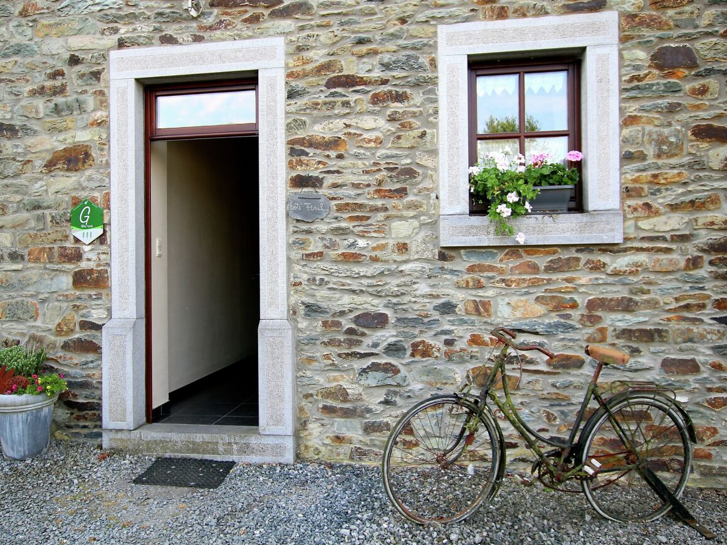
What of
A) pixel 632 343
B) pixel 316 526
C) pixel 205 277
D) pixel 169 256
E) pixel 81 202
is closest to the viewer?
pixel 316 526

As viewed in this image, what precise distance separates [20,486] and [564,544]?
3.58 m

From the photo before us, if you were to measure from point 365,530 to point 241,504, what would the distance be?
0.85 meters

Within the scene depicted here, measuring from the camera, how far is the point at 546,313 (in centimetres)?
356

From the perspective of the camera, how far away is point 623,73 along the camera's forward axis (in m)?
3.51

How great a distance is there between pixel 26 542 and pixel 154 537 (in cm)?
71

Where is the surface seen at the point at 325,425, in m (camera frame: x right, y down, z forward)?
(-0.29, 1.16, 3.79)

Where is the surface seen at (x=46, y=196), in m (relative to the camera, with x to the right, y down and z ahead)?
(-2.63, -0.63, 4.17)

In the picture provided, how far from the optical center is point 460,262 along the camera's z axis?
12.0ft

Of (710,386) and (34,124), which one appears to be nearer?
(710,386)

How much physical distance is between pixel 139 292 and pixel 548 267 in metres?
3.23

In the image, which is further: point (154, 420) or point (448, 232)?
point (154, 420)

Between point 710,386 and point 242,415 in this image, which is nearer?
point 710,386

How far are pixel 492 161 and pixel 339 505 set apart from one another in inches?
102

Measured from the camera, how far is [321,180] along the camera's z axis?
381 centimetres

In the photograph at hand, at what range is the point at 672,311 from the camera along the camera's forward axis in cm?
346

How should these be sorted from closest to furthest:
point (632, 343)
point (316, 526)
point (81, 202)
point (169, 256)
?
point (316, 526)
point (632, 343)
point (81, 202)
point (169, 256)

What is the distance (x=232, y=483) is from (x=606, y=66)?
393 cm

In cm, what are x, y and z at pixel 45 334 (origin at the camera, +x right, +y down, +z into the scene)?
(-265, 52, 420)

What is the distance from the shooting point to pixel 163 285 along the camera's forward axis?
4.69 metres

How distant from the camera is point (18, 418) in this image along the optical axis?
151 inches

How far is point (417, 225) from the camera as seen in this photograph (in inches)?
145

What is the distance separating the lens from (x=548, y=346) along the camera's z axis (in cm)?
354
